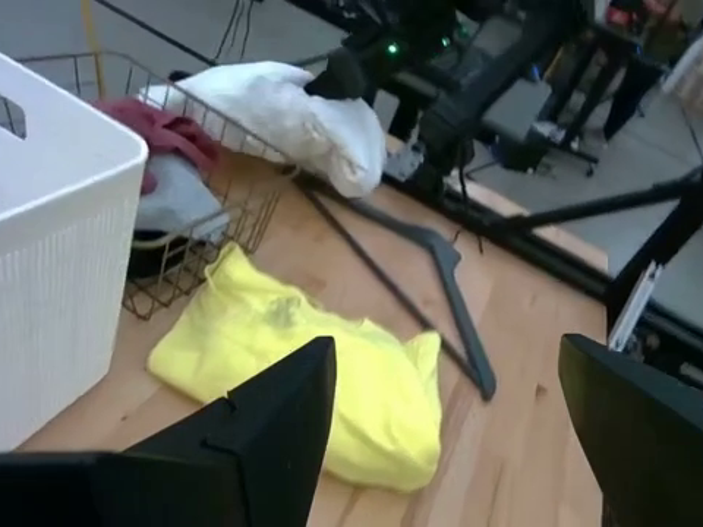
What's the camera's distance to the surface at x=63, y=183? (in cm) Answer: 34.8 centimeters
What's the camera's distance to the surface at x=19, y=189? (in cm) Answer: 37.2 centimeters
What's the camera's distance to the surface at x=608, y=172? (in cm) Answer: 390.3 centimeters
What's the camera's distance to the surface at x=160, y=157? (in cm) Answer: 51.9 centimeters
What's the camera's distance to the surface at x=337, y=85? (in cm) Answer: 59.0 centimeters
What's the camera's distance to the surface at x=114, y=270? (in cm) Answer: 33.1 centimeters
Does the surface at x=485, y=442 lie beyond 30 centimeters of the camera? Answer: yes
